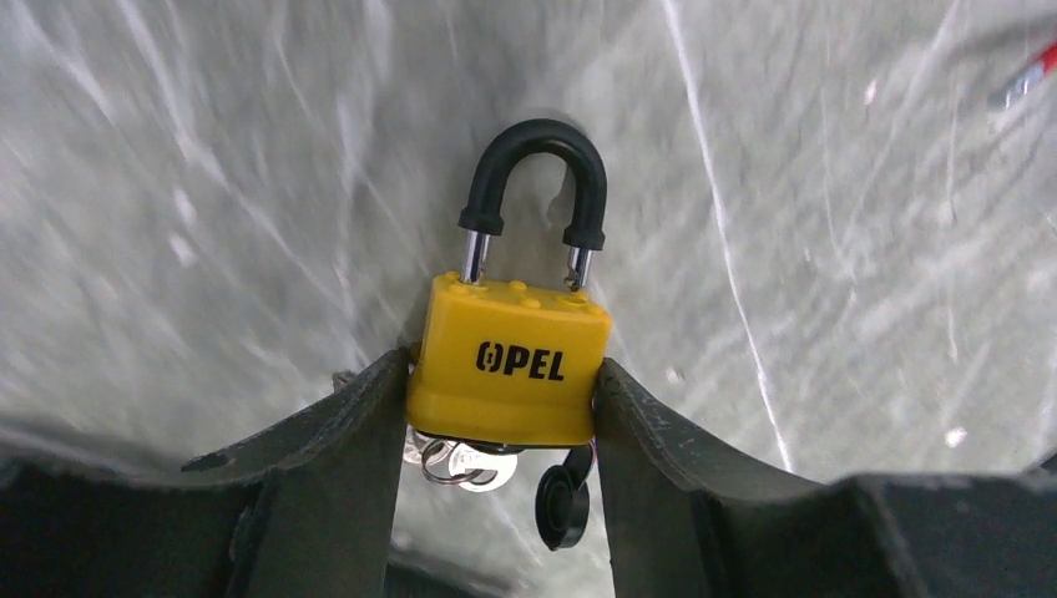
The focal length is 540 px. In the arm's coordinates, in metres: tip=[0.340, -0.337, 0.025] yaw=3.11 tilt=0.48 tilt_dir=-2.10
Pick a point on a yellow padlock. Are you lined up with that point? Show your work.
Yellow padlock: at (515, 339)
Spot straight below the gripper: (505, 365)
Offset right in the image ≈ -0.002 m
Offset up in the image ≈ 0.019 m
Image right, in the arm's axes = (cos(yaw), sin(yaw)) = (cos(3.11), sin(3.11)) = (-1.000, 0.032)
Image up, in the arm's axes = (-sin(yaw), cos(yaw)) = (-0.032, -1.000)
Move = offset right × image right + offset up × image up = -0.002 × (-1.000, 0.032) + 0.019 × (-0.032, -1.000) = (0.001, -0.019) m
Goal = tip + move = (0.340, -0.337) + (0.001, -0.019) = (0.341, -0.356) m
Distance to move = √(0.001² + (-0.019)²) = 0.019 m
Lined up (within 0.02 m)? 0.019 < 0.02, so yes
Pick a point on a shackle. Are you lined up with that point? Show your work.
Shackle: at (541, 136)
Spot straight below the gripper: (505, 365)
Offset right in the image ≈ 0.009 m
Offset up in the image ≈ 0.060 m
Image right, in the arm's axes = (cos(yaw), sin(yaw)) = (cos(3.11), sin(3.11)) = (-1.000, 0.032)
Image up, in the arm's axes = (-sin(yaw), cos(yaw)) = (-0.032, -1.000)
Move = offset right × image right + offset up × image up = 0.009 × (-1.000, 0.032) + 0.060 × (-0.032, -1.000) = (-0.011, -0.060) m
Goal = tip + move = (0.340, -0.337) + (-0.011, -0.060) = (0.329, -0.397) m
Distance to move = √((-0.011)² + (-0.060)²) = 0.061 m
Lined up (within 0.02 m)? 0.061 ≥ 0.02, so no
